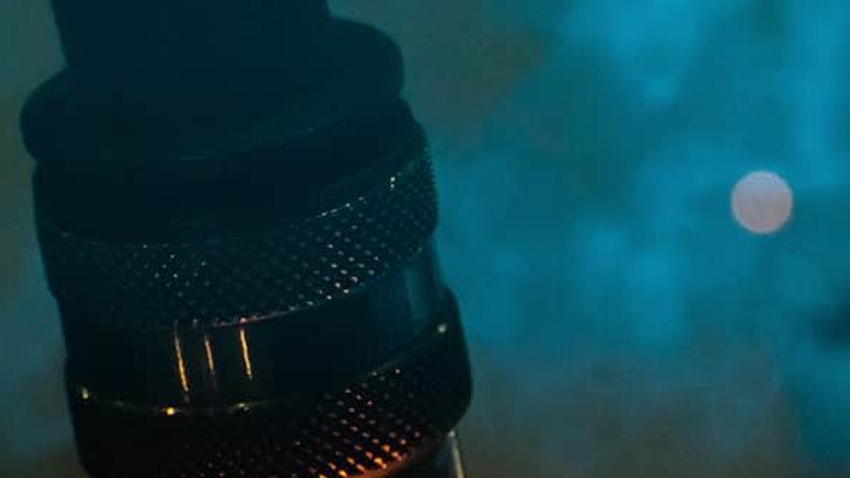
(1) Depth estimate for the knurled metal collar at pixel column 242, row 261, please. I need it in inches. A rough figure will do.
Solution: About 10 inches.
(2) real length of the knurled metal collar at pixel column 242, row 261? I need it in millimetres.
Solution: About 30 millimetres, I think.
